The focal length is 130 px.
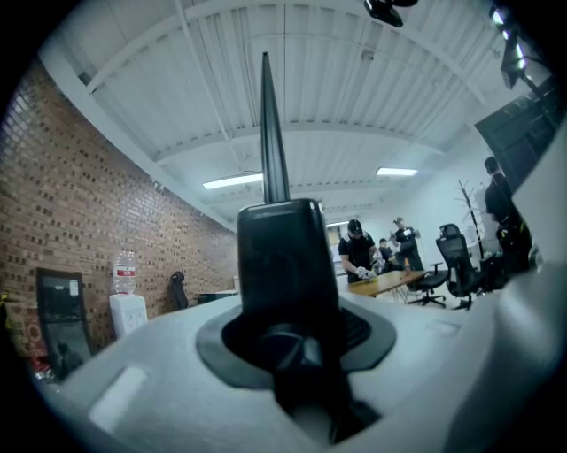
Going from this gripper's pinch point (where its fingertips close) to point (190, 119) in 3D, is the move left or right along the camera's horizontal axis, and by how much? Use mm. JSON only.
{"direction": "left", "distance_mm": 1156}

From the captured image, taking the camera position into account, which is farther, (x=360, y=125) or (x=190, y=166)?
(x=190, y=166)

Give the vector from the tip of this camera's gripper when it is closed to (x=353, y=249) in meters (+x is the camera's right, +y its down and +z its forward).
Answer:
(0.824, 0.242, 1.482)

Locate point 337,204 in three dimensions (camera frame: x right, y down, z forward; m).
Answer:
(1.633, -0.708, 4.247)

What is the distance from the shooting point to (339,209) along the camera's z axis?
436.3cm

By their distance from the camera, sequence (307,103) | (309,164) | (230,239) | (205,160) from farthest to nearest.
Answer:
(230,239) > (309,164) > (205,160) > (307,103)

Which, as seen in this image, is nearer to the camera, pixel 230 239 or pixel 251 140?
pixel 251 140

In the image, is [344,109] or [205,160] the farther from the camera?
[205,160]

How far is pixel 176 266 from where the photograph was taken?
5.601 feet

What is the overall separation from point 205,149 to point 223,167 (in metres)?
0.46

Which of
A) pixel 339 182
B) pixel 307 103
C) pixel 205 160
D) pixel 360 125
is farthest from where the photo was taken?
pixel 339 182

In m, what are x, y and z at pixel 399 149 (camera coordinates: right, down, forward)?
(2.154, -1.481, 1.926)

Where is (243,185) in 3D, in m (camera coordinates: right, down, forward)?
(-0.941, -0.860, 2.660)

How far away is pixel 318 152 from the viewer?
2.03m

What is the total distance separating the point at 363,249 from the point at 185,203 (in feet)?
9.90

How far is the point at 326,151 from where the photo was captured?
6.651 feet

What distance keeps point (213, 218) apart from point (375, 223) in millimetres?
5153

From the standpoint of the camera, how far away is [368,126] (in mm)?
1498

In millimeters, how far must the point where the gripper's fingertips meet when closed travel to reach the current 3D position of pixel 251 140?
1818

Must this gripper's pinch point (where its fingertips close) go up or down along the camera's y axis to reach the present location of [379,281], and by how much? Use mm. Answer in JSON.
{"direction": "down", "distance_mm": 549}

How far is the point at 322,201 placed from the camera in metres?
3.87

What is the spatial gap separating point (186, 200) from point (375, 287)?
3126 mm

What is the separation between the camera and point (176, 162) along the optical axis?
161.6cm

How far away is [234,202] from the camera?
292.4 cm

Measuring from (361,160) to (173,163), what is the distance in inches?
131.04

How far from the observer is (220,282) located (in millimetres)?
2985

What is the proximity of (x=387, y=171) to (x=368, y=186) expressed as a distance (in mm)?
1036
